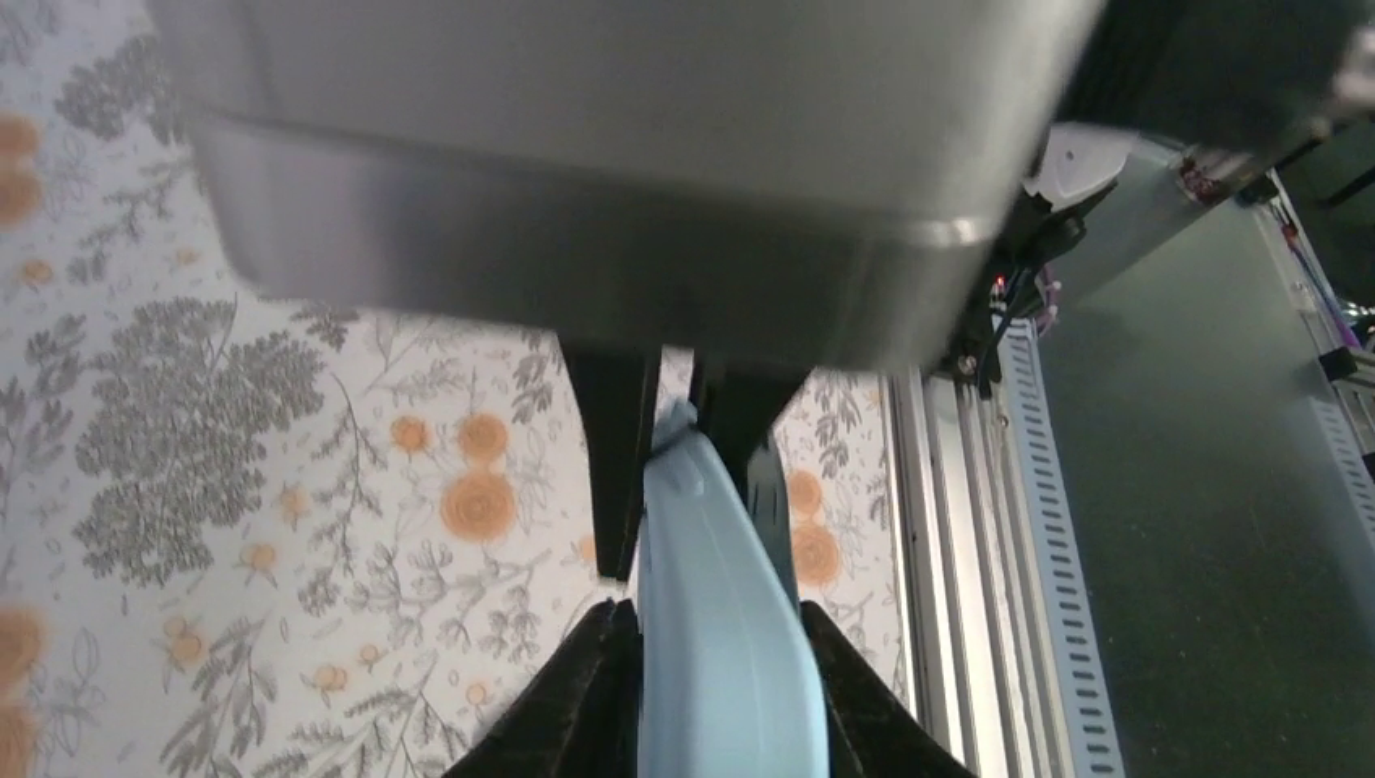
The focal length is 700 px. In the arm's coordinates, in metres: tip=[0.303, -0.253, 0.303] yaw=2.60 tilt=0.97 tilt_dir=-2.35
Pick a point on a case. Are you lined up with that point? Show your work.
Case: at (722, 632)
Going straight down, the gripper lands at: (703, 640)
Gap right in the image ≈ -0.006 m, ignoring height (the point only appears right of the landing spot because of the viewpoint)
Gap up in the image ≈ -0.002 m
Image right, in the arm's axes = (cos(yaw), sin(yaw)) = (cos(2.60), sin(2.60)) = (-0.857, 0.516)
Image up, in the arm's axes = (-sin(yaw), cos(yaw)) = (-0.516, -0.857)
Move = gap right * image right + gap up * image up = -0.006 * (-0.857, 0.516) + (-0.002) * (-0.516, -0.857) = (0.006, -0.001) m
New position = tip + move = (0.303, -0.253) + (0.006, -0.001) = (0.309, -0.254) m
Length of the move = sqrt(0.006^2 + (-0.001)^2) = 0.006 m
Lined up (within 0.02 m)? 0.006 < 0.02, so yes
